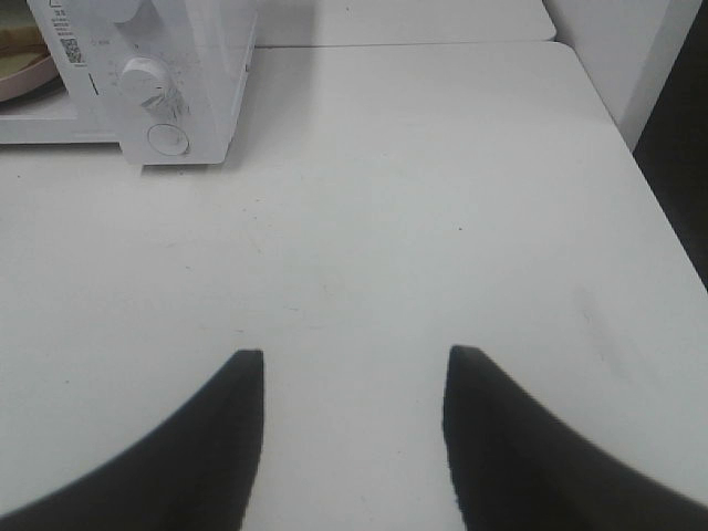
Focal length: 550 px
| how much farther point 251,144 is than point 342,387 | 19cm |
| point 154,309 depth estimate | 44cm |
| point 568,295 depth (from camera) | 44cm |
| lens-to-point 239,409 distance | 10cm |
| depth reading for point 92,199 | 52cm |
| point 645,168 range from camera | 62cm |
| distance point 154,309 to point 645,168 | 53cm |
